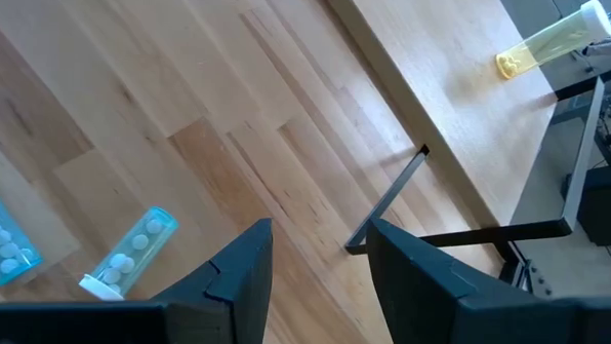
Operator: What vertical offset, in the gripper frame, lies between the yellow bottle near x=584, y=28 and the gripper's approach axis, in millimeters? Use a full sentence.
Robot: Measured in the wrist cam image, the yellow bottle near x=584, y=28's vertical distance from the end effector's aim line is 69 millimetres up.
Operator: What vertical offset, in the gripper frame, lies between the light blue bottle near x=108, y=282 and the gripper's approach axis, in millimeters? Use a full sentence.
Robot: Measured in the wrist cam image, the light blue bottle near x=108, y=282's vertical distance from the end effector's aim line is 76 millimetres down.
Operator: How far should I advance the hand so its fingertips are level with the light blue bottle near x=108, y=282, in millimeters? Use a full sentence.
Robot: Projected onto the approach axis, the distance from the fingertips to the light blue bottle near x=108, y=282 comes to 68 millimetres.
Operator: Do we move right or left to line up with the light blue bottle near x=108, y=282? Use a full sentence.
Robot: The light blue bottle near x=108, y=282 is positioned to the gripper's left.
